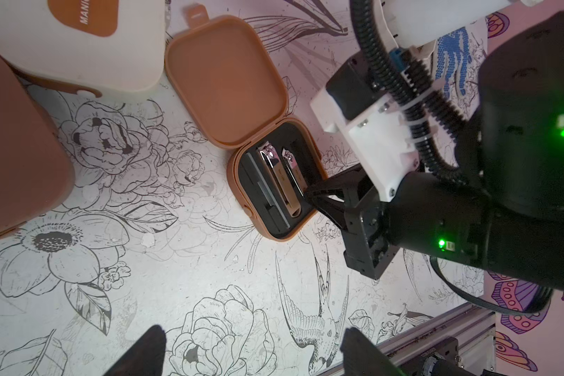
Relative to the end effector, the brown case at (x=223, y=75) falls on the left.
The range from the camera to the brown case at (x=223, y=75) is 24.0cm.
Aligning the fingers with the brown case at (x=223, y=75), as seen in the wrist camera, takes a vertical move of 9.2cm up.
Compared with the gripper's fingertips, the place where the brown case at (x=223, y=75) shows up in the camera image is higher.
